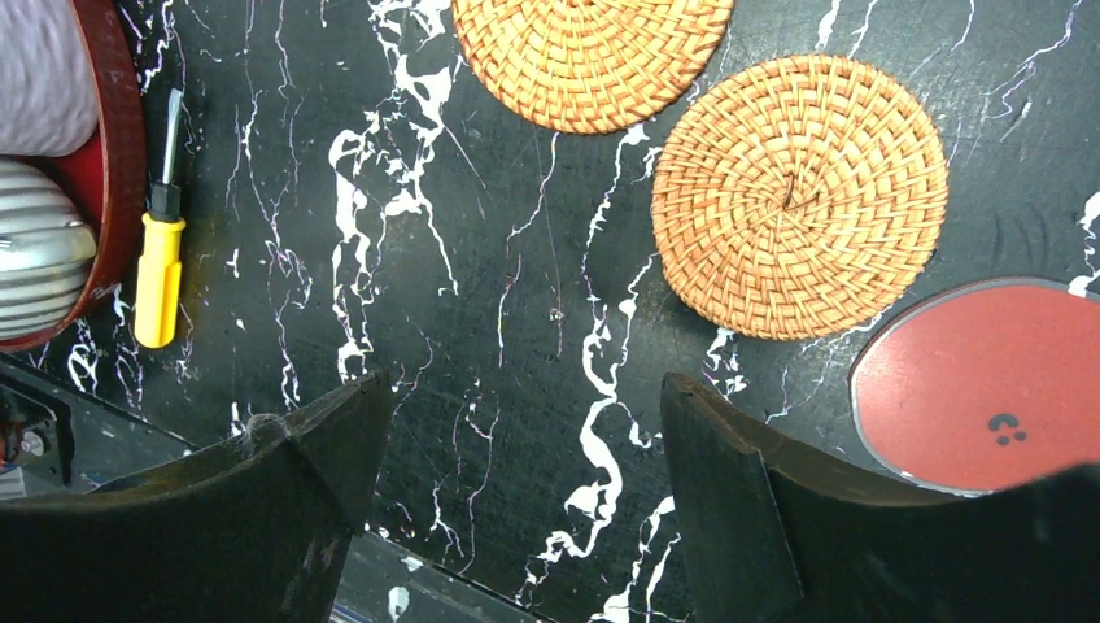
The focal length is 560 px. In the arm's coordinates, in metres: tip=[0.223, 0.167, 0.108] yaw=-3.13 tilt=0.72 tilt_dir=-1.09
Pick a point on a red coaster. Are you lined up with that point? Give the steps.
Red coaster: pixel (976, 383)
Going straight down, the gripper lands at: (613, 306)
Error right in the picture ~ 0.132 m
Error up in the picture ~ -0.019 m
Picture right, in the arm's axes = (cos(yaw), sin(yaw)) = (cos(-3.13), sin(-3.13)) = (-1.000, -0.012)
Picture up, in the arm's axes = (-sin(yaw), cos(yaw)) = (0.012, -1.000)
Move = error right * picture right + error up * picture up = 0.132 * (-1.000, -0.012) + (-0.019) * (0.012, -1.000) = (-0.132, 0.017) m
Goal = tip + move = (0.223, 0.167) + (-0.132, 0.017) = (0.091, 0.184) m
Distance to move = sqrt((-0.132)**2 + 0.017**2) = 0.133 m
Lined up (within 0.02 m)? 0.133 >= 0.02, so no
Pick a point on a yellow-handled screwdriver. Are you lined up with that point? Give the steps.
Yellow-handled screwdriver: pixel (158, 265)
Going straight down, the gripper lands at: (613, 306)
Error right in the picture ~ -0.248 m
Error up in the picture ~ 0.007 m
Picture right, in the arm's axes = (cos(yaw), sin(yaw)) = (cos(-3.13), sin(-3.13)) = (-1.000, -0.012)
Picture up, in the arm's axes = (-sin(yaw), cos(yaw)) = (0.012, -1.000)
Move = error right * picture right + error up * picture up = -0.248 * (-1.000, -0.012) + 0.007 * (0.012, -1.000) = (0.248, -0.004) m
Goal = tip + move = (0.223, 0.167) + (0.248, -0.004) = (0.471, 0.163) m
Distance to move = sqrt(0.248**2 + (-0.004)**2) = 0.248 m
Lined up (within 0.02 m)? 0.248 >= 0.02, so no
